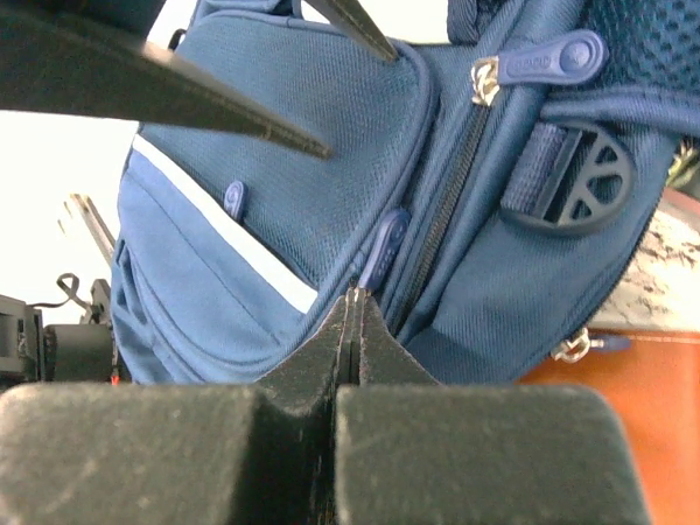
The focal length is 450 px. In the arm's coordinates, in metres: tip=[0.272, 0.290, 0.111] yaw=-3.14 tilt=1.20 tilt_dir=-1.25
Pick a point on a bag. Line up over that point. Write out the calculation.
Bag: at (485, 193)
Spot straight below the gripper: (389, 307)
Offset right in the image ≈ 0.040 m
Offset up in the image ≈ 0.034 m
Image right, in the arm's axes = (cos(yaw), sin(yaw)) = (cos(-3.14), sin(-3.14)) = (-1.000, -0.002)
Image up, in the arm's axes = (-sin(yaw), cos(yaw)) = (0.002, -1.000)
Move = offset right × image right + offset up × image up = 0.040 × (-1.000, -0.002) + 0.034 × (0.002, -1.000) = (-0.040, -0.034) m
Target = tip + move = (0.272, 0.290) + (-0.040, -0.034) = (0.232, 0.256) m
Distance to move = √((-0.040)² + (-0.034)²) = 0.052 m
Lined up to begin with (within 0.02 m)? 0.052 ≥ 0.02, so no
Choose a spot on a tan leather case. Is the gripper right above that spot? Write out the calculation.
Tan leather case: at (649, 382)
Spot straight below the gripper: (389, 307)
Offset right in the image ≈ 0.069 m
Offset up in the image ≈ -0.028 m
Image right, in the arm's axes = (cos(yaw), sin(yaw)) = (cos(-3.14), sin(-3.14)) = (-1.000, -0.002)
Image up, in the arm's axes = (-sin(yaw), cos(yaw)) = (0.002, -1.000)
Move = offset right × image right + offset up × image up = 0.069 × (-1.000, -0.002) + (-0.028) × (0.002, -1.000) = (-0.069, 0.028) m
Target = tip + move = (0.272, 0.290) + (-0.069, 0.028) = (0.203, 0.318) m
Distance to move = √((-0.069)² + 0.028²) = 0.074 m
Lined up (within 0.02 m)? 0.074 ≥ 0.02, so no
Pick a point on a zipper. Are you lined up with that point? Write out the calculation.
Zipper: at (572, 58)
Spot straight below the gripper: (389, 307)
Offset right in the image ≈ 0.073 m
Offset up in the image ≈ 0.063 m
Image right, in the arm's axes = (cos(yaw), sin(yaw)) = (cos(-3.14), sin(-3.14)) = (-1.000, -0.002)
Image up, in the arm's axes = (-sin(yaw), cos(yaw)) = (0.002, -1.000)
Move = offset right × image right + offset up × image up = 0.073 × (-1.000, -0.002) + 0.063 × (0.002, -1.000) = (-0.073, -0.063) m
Target = tip + move = (0.272, 0.290) + (-0.073, -0.063) = (0.199, 0.227) m
Distance to move = √((-0.073)² + (-0.063)²) = 0.096 m
Lined up (within 0.02 m)? 0.096 ≥ 0.02, so no
